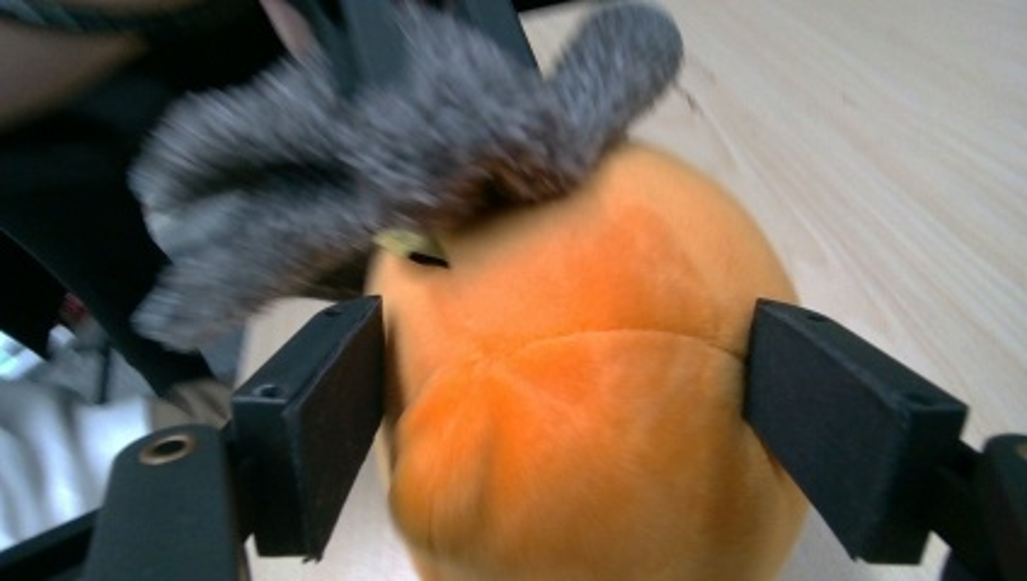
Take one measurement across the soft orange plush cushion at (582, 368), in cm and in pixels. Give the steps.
Real span ≈ 6.1 cm
Edge pixels: (391, 380), (742, 359)
Apparent span = sqrt((742 - 391)^2 + (380 - 359)^2) = 352 px
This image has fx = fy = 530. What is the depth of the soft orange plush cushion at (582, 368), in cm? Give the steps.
Distance from the camera = focal length * real span / apparent span = 530 * 6.1 / 352 = 9.2 cm
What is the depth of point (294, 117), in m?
0.11
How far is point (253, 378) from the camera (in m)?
0.07
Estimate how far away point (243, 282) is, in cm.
12.0
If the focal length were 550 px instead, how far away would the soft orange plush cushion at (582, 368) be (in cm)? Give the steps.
Distance from the camera = focal length * real span / apparent span = 550 * 6.1 / 352 = 9.5 cm
